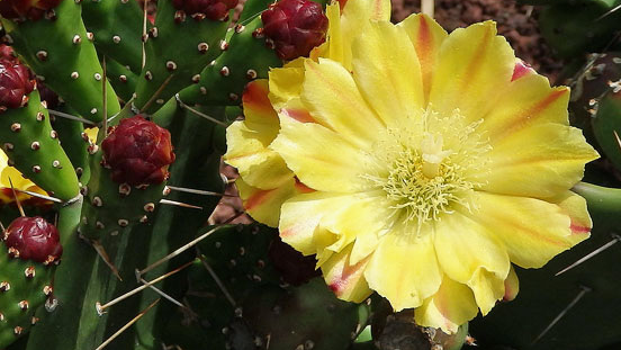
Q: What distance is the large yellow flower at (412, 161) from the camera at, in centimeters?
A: It's roughly 43.8 centimeters from the lens.
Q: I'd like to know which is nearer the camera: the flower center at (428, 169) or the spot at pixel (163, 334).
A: The flower center at (428, 169) is closer.
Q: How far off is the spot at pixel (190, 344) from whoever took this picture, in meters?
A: 0.504 meters.
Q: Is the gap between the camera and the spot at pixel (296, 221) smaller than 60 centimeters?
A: Yes
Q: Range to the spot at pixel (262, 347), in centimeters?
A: I'd estimate 46.6 centimeters.
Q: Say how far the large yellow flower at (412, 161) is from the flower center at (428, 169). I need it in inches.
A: Approximately 0.2 inches.
